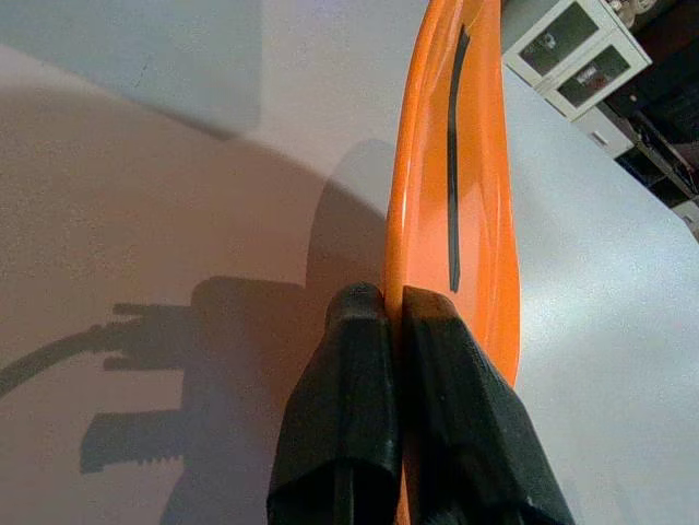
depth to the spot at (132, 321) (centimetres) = 12.8
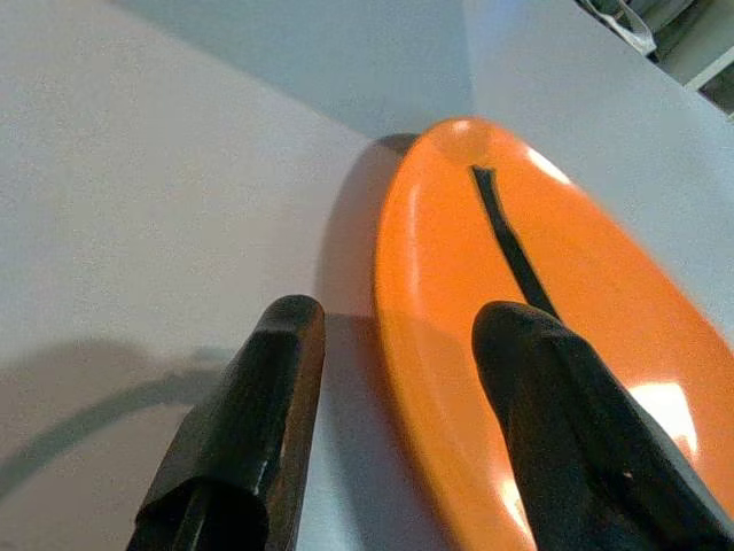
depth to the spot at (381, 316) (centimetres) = 13.6
